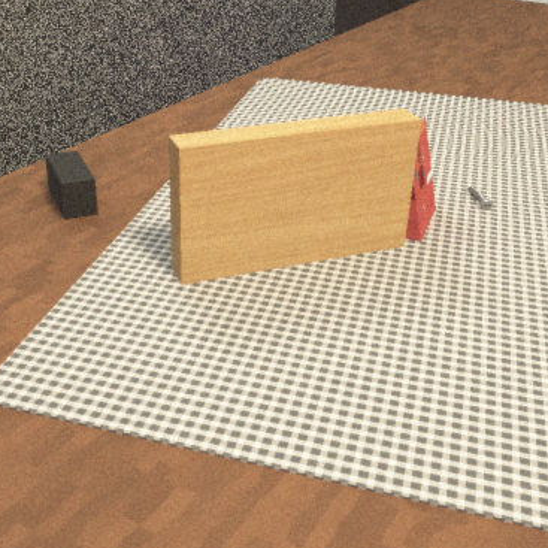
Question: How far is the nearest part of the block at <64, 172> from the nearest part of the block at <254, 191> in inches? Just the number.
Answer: 4

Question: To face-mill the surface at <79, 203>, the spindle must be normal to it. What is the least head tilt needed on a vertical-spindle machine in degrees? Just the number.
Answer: 90

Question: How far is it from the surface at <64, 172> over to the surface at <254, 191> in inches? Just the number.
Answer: 7

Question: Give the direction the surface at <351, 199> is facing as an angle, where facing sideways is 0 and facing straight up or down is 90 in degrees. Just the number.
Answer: 0

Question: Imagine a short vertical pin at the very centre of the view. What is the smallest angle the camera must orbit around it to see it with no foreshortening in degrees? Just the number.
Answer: 31

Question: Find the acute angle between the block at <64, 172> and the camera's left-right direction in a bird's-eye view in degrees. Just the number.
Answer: 65

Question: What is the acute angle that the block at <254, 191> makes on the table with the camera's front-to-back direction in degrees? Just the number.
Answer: 66

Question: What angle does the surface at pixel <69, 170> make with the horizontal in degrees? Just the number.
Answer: 0

